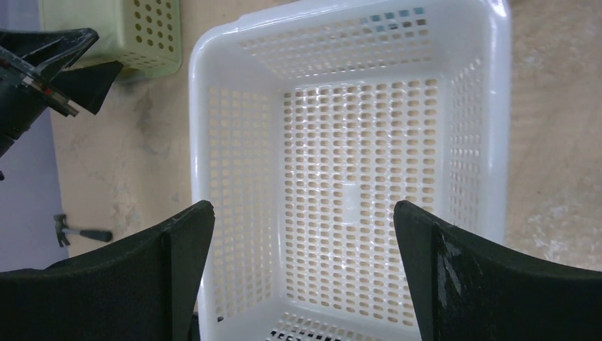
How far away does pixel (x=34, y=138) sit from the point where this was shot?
About 0.613 meters.
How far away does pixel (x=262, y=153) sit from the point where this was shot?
About 0.372 meters.
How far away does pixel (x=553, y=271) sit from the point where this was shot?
About 0.066 meters.
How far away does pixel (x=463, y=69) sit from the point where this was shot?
About 0.254 meters.
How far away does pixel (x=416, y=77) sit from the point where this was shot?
About 0.306 meters.
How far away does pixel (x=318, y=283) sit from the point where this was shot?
About 0.373 meters.
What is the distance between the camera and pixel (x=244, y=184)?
About 0.346 meters.
